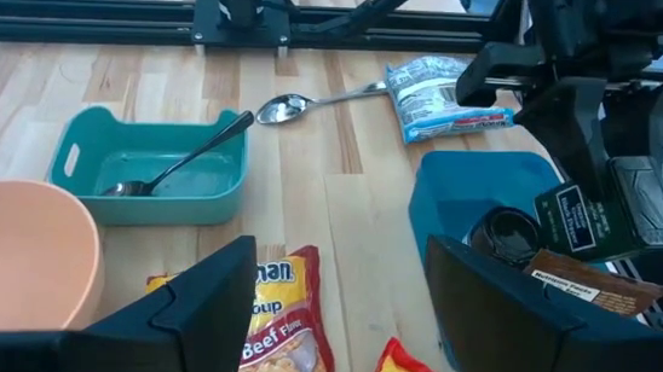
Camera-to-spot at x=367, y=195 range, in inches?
15.8

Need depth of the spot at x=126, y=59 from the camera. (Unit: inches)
18.6

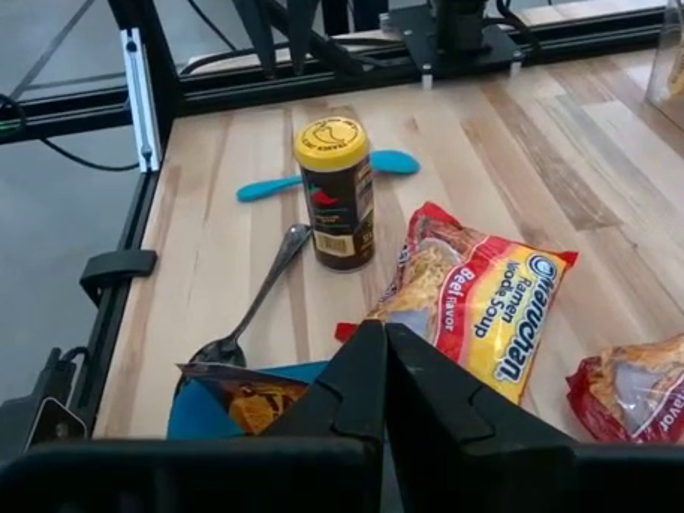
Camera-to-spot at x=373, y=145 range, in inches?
20.0

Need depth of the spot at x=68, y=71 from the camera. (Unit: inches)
111.4

